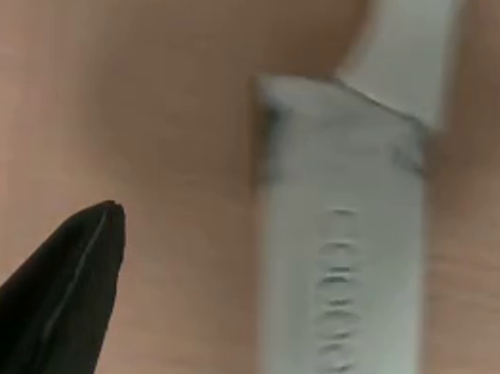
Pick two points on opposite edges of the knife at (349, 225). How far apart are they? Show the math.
True size ≈ 5.0 cm
Opposite edges: (262, 216), (421, 234)
Size in the image = √((421 - 262)² + (234 - 216)²) = 160 px
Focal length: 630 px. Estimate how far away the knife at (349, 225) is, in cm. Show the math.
Depth = focal length · true size / size in the image = 630 · 5.0 / 160 = 19.7 cm
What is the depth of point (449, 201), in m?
0.201
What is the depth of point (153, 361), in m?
0.195
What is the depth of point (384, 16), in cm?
18.5
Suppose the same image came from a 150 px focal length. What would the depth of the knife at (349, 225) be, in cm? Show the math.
Depth = focal length · true size / size in the image = 150 · 5.0 / 160 = 4.7 cm
